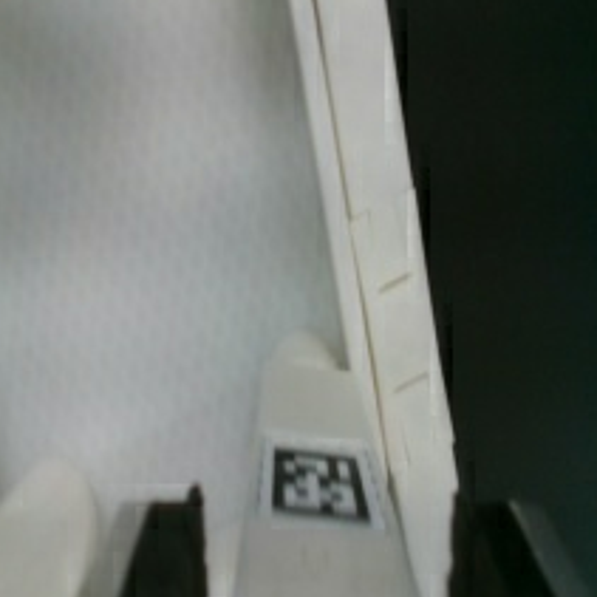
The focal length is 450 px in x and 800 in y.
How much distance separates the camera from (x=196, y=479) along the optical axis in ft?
0.59

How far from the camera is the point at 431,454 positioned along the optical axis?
0.501ft

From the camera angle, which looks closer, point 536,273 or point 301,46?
point 301,46

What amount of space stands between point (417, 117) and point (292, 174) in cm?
4.9

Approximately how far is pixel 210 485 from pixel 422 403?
0.280 feet

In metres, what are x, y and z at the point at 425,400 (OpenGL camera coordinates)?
(0.043, -0.019, -0.151)

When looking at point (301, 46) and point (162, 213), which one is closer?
point (301, 46)

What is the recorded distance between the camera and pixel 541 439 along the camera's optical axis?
18.3 cm

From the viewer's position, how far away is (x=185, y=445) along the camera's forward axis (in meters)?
0.18

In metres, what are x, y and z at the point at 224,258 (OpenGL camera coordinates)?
(-0.028, 0.009, -0.171)

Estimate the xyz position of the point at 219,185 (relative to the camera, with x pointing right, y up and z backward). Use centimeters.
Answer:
(-3.0, 2.4, -16.8)

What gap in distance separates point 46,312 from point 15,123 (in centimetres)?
4.1

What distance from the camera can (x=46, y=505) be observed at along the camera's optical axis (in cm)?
15.7

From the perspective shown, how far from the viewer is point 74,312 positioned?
172mm

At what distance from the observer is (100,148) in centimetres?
16.6

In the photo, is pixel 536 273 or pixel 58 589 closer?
pixel 58 589

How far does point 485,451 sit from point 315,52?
11.4 centimetres

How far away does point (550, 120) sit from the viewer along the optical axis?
0.17 meters

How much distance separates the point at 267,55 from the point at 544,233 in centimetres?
11.4

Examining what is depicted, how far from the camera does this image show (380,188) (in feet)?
0.47

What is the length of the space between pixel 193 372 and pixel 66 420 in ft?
0.17
